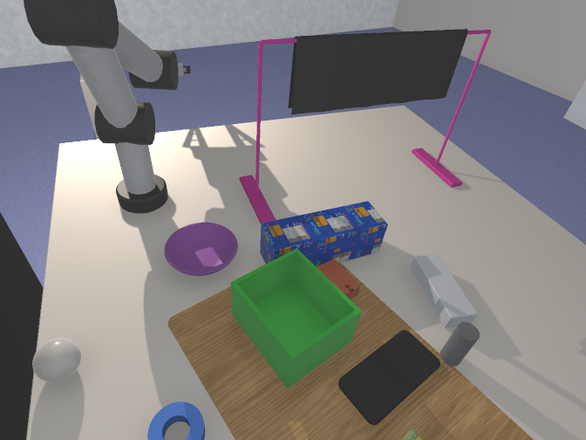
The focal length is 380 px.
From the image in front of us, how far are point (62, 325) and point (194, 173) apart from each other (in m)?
0.421

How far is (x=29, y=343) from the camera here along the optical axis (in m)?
0.989

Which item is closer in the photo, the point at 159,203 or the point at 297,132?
the point at 159,203

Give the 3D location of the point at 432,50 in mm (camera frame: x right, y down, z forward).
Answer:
(263, -318, 715)

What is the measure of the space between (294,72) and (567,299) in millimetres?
618

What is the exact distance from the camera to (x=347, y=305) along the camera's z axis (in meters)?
0.528

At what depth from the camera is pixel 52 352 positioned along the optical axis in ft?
1.519

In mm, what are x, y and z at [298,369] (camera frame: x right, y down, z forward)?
(7, 195, 492)

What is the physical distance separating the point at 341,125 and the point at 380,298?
23.85 inches

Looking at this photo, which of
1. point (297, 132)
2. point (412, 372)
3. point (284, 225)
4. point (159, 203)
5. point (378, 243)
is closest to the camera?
point (412, 372)

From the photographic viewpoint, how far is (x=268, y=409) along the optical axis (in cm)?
48.6

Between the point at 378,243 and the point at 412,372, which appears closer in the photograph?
the point at 412,372

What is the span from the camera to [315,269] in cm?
56.6

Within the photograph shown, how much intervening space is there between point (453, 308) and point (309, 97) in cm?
42.9

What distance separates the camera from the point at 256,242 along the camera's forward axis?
711 mm

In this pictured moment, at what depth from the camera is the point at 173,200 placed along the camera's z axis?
0.781 m

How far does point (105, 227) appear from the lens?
70.6 centimetres

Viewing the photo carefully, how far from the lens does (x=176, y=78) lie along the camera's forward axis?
2.538 ft

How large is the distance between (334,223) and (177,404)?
363mm

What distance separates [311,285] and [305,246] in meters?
0.066

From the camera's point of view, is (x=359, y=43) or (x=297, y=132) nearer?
(x=359, y=43)

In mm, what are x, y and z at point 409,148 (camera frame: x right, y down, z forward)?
(312, -190, 1020)

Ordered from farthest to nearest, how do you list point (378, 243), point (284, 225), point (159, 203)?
1. point (159, 203)
2. point (378, 243)
3. point (284, 225)
